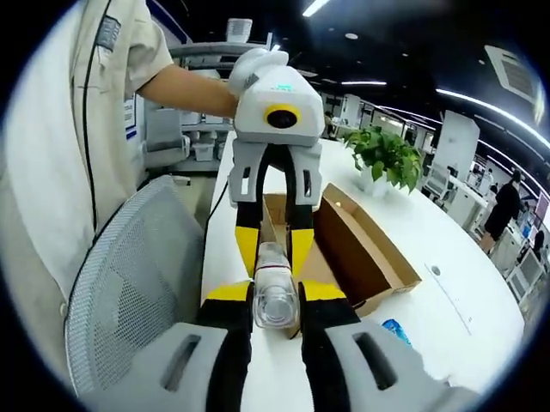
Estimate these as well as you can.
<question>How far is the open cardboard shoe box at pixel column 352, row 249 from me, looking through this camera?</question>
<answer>It's 31.6 cm away.</answer>
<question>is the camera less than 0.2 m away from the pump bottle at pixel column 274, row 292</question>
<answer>yes</answer>
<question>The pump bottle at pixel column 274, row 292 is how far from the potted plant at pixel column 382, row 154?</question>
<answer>About 67.7 cm, straight-line.</answer>
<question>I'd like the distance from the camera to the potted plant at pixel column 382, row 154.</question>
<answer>Roughly 58.6 cm from the viewpoint.</answer>
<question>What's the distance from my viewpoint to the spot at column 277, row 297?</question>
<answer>Roughly 9.6 cm from the viewpoint.</answer>
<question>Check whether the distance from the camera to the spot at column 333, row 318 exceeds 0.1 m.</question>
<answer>no</answer>
